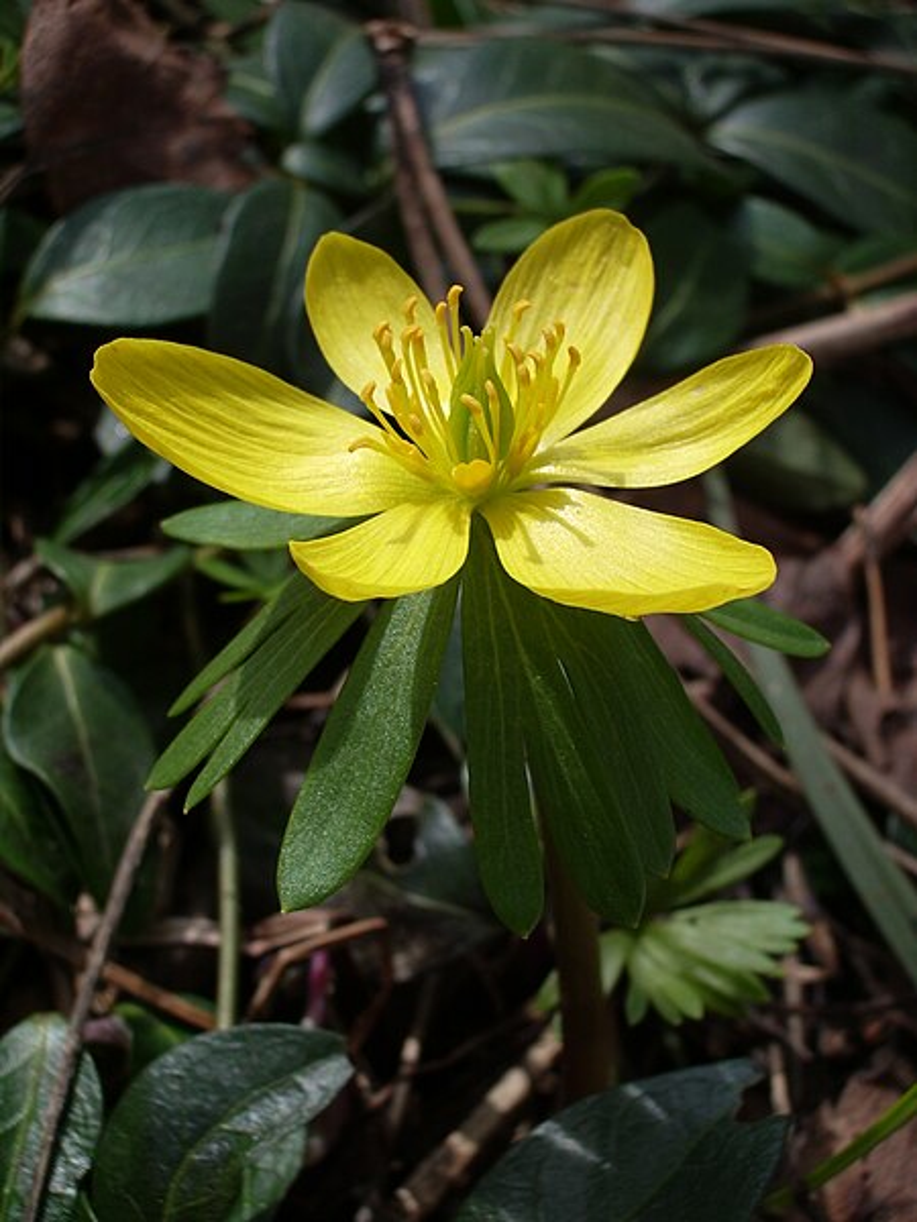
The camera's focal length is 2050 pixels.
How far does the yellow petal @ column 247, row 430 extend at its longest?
1.9 centimetres.
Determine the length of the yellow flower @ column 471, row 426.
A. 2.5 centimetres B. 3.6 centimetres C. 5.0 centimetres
B.
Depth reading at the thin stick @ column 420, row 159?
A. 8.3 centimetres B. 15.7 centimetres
B.
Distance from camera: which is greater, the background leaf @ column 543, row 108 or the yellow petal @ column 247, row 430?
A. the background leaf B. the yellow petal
A.
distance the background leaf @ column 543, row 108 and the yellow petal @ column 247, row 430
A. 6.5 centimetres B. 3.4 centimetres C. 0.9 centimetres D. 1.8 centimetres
A.
